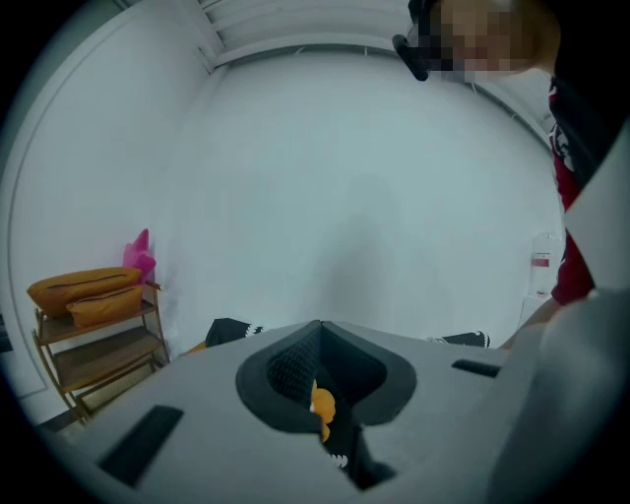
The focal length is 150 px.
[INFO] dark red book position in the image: Not found.
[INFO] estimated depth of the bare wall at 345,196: 24.8 inches.
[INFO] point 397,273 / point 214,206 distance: 38.0 inches.
